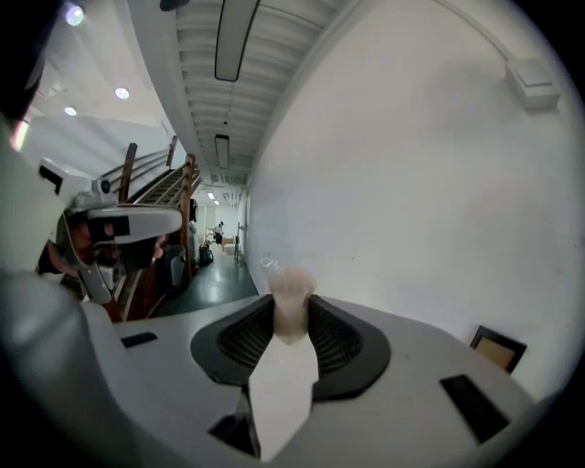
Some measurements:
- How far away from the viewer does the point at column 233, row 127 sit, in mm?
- The depth is 1742 millimetres.
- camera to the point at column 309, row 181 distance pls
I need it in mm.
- Maybe 665 millimetres.
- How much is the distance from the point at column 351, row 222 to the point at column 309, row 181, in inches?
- Looks like 13.5 inches.
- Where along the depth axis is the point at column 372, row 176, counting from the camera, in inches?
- Depth: 13.5 inches.
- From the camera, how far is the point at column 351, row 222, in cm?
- 42.3 centimetres or so.
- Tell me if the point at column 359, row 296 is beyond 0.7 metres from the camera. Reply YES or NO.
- NO
